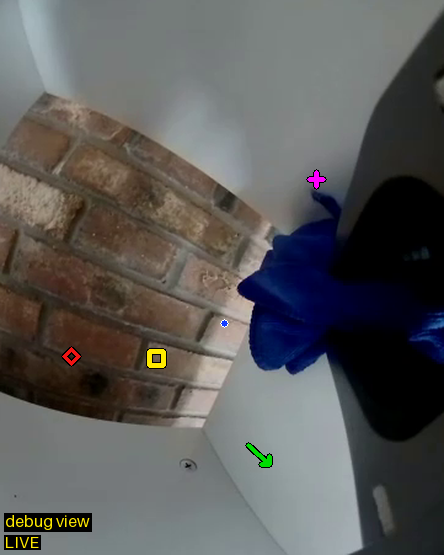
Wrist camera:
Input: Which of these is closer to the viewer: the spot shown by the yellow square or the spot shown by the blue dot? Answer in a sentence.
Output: Checking the spot shown by the yellow square against the spot shown by the blue dot, the one with less depth is the spot shown by the yellow square.
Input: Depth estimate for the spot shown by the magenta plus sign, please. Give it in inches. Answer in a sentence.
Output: The spot shown by the magenta plus sign sits 4.0 inches from the camera.
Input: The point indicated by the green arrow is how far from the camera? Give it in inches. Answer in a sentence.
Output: Looking through the camera, the point indicated by the green arrow is about 3.6 inches away.
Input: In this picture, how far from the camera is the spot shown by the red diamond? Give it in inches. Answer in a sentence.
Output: The spot shown by the red diamond is at a depth of 7.0 inches.
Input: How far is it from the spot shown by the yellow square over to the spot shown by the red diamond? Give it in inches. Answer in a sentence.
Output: Going straight from the spot shown by the yellow square to the spot shown by the red diamond covers 4.2 inches.
